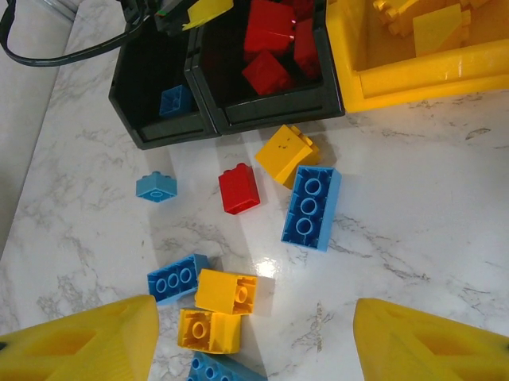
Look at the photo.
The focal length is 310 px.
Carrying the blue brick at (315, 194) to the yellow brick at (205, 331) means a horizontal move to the left in the frame.
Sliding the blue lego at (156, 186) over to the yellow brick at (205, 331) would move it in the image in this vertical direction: down.
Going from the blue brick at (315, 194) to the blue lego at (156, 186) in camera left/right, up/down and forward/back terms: 6 inches left, 0 inches up and 3 inches forward.
